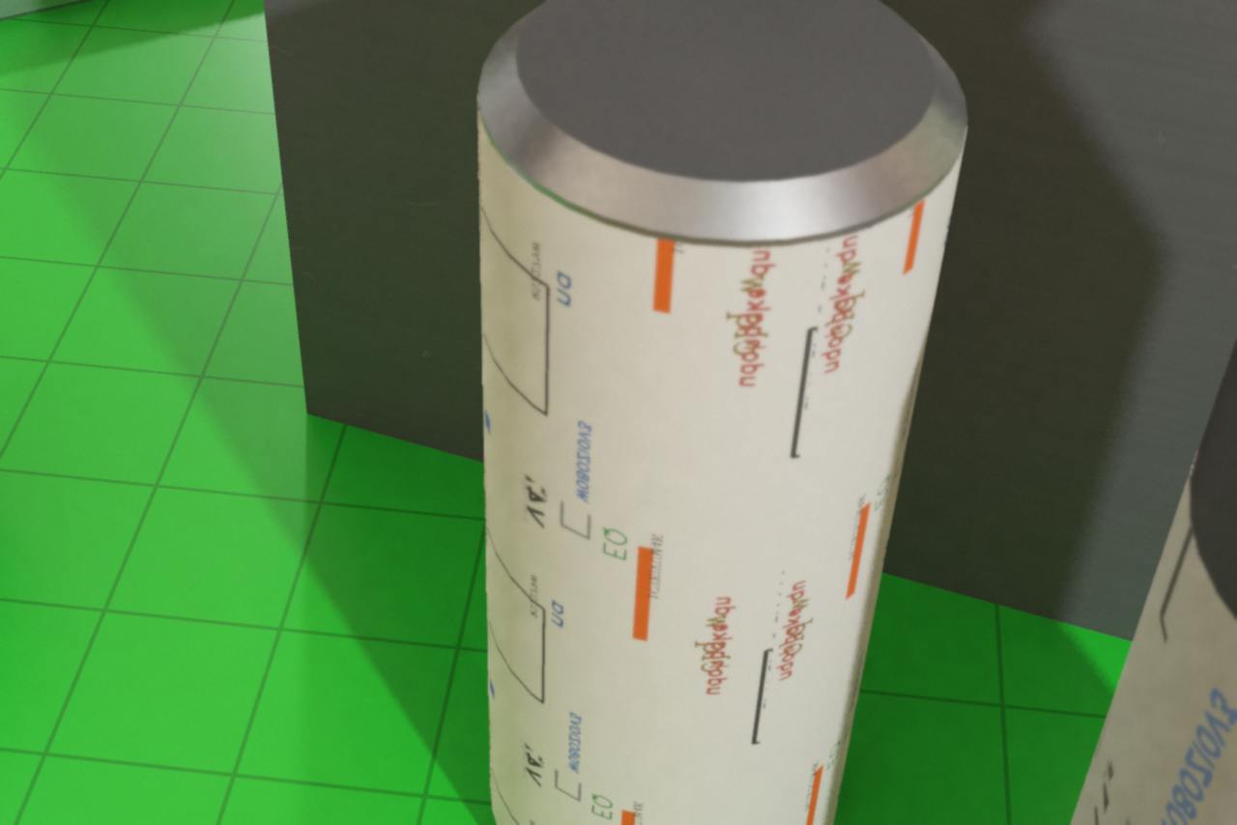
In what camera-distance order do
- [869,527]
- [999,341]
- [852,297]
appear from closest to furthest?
[852,297] < [869,527] < [999,341]

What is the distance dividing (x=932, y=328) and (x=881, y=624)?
5.7 centimetres

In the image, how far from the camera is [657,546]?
213mm

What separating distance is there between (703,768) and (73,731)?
0.112 meters

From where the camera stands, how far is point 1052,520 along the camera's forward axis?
30.7cm

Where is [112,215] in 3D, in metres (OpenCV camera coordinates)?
(-0.108, -0.042, 0.396)

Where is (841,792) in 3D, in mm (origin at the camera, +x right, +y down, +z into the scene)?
(35, 60, 293)

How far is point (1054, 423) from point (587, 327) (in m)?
0.122

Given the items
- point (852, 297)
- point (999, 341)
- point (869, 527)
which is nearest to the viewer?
point (852, 297)

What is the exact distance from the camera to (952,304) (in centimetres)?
28.6

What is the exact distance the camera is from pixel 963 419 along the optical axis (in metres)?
0.299

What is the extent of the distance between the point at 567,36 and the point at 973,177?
89 millimetres

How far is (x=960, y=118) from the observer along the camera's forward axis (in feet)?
0.652

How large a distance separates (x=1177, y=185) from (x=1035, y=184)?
2.0 cm

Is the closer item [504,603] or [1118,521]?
[504,603]

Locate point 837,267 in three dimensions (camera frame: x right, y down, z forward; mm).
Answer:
(22, -15, 188)

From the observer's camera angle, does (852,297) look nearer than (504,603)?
Yes

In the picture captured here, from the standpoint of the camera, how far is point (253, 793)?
0.948 ft

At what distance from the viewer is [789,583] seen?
0.220 m

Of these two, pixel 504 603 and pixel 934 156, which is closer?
pixel 934 156

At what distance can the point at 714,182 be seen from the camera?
0.601 ft

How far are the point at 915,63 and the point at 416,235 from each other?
0.432 feet

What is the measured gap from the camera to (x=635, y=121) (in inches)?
7.50
